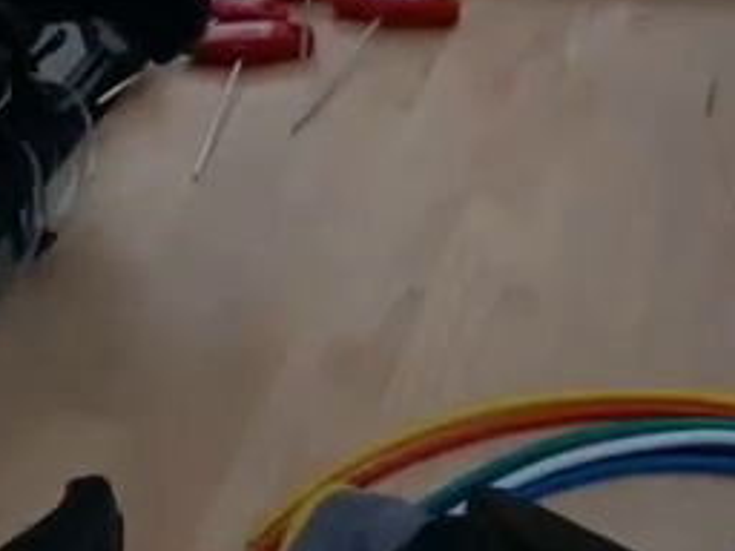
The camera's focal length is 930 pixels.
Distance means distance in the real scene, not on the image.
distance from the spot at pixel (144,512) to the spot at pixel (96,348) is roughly 0.090 m
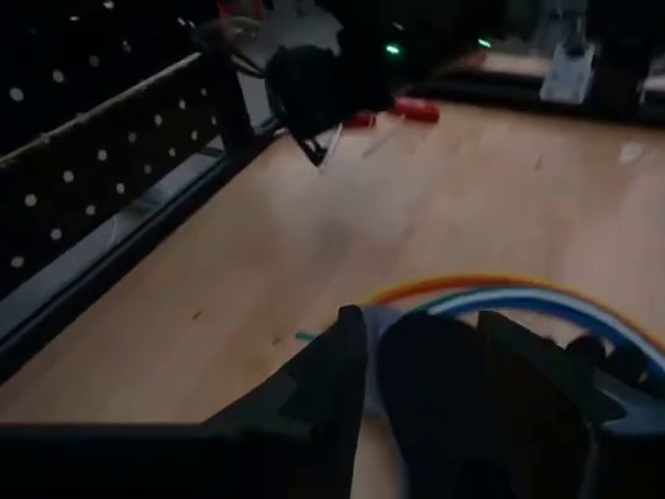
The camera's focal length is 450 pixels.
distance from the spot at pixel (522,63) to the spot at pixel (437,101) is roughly 0.158 m
